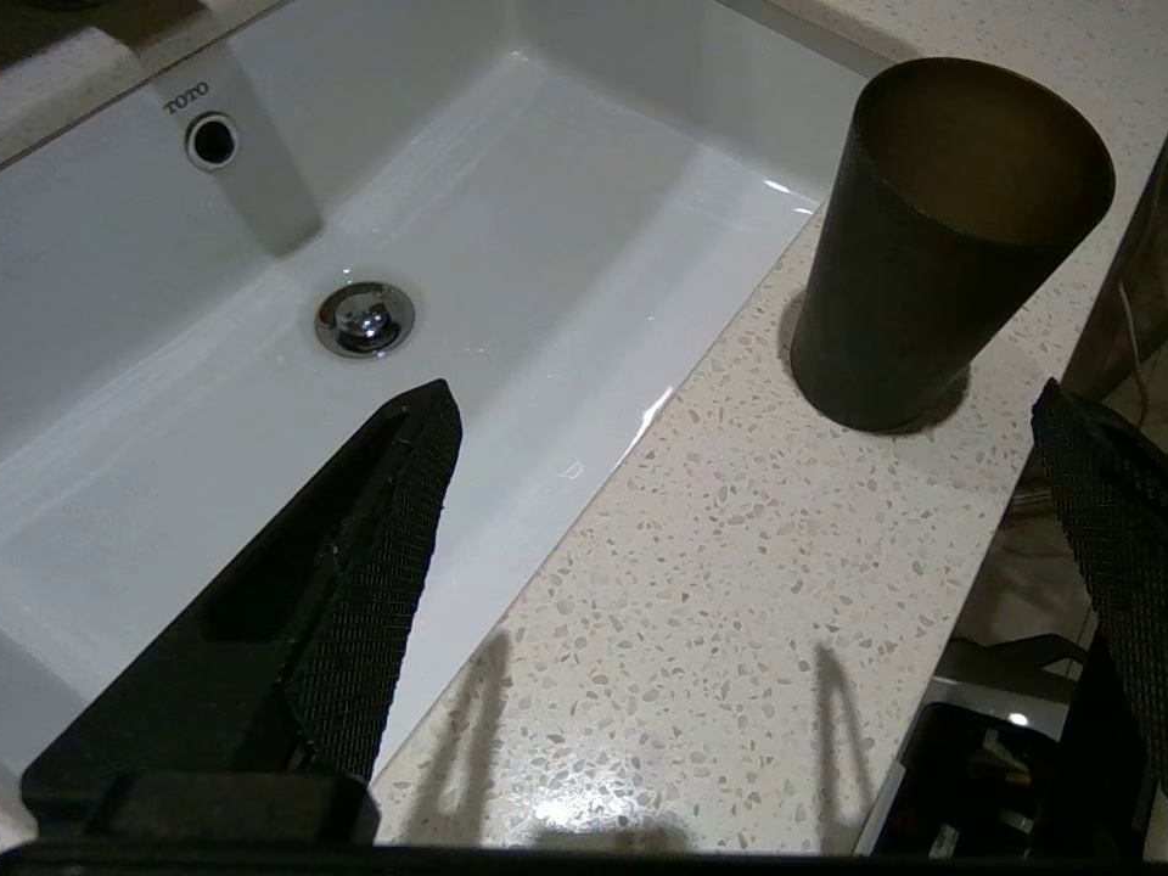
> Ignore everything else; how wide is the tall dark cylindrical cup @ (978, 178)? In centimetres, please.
7.0
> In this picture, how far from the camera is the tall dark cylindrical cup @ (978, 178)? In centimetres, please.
25.5
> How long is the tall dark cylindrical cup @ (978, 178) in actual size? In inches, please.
4.9
